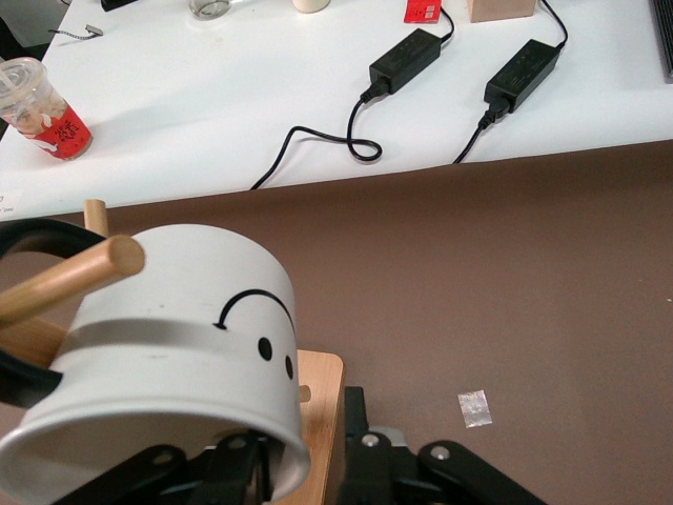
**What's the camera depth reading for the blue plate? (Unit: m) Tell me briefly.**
There isn't a blue plate in this view.

**The surface at (x=116, y=203) nearer to the lens than the surface at (x=94, y=211)? Yes or no?**
No

**Point to the small scrap.**
(x=473, y=408)

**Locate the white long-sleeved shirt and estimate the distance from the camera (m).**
I can't tell, because I don't see any white long-sleeved shirt.

**State how much farther from the camera the surface at (x=321, y=477) is than the surface at (x=362, y=465). (Unit: m) Use a full sentence.**
The front-to-back separation from the surface at (x=362, y=465) back to the surface at (x=321, y=477) is 0.249 m.

